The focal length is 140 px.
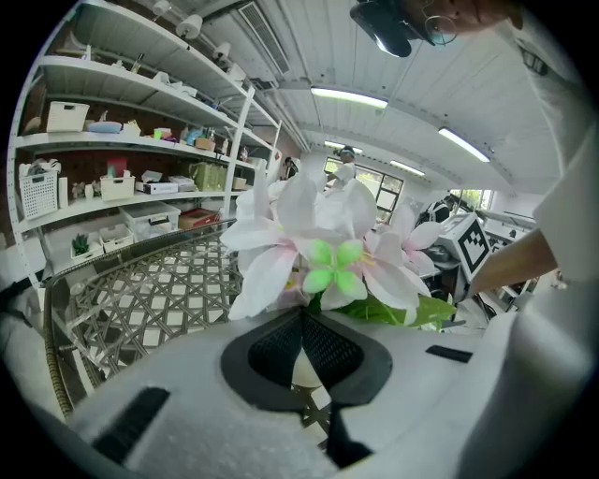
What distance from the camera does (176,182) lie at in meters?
1.009

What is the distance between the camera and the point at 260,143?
1968 millimetres

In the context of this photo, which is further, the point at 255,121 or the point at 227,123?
the point at 255,121

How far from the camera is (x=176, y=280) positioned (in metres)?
0.200

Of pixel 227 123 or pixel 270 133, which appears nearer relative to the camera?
pixel 227 123

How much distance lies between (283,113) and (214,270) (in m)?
3.837

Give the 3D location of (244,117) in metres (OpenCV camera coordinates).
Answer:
(-0.671, -1.492, 1.333)

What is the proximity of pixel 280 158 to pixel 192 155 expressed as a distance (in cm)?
188.6

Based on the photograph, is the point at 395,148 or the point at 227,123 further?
the point at 395,148

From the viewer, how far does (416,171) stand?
3508mm

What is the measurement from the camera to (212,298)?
19.8 cm

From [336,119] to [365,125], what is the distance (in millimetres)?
756

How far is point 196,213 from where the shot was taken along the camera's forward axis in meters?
1.552

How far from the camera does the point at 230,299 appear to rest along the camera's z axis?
208mm

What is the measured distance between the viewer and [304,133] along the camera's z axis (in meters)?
3.960

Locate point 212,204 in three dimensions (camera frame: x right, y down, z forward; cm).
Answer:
(-143.4, -58.6, 208.2)

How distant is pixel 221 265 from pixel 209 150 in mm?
1471
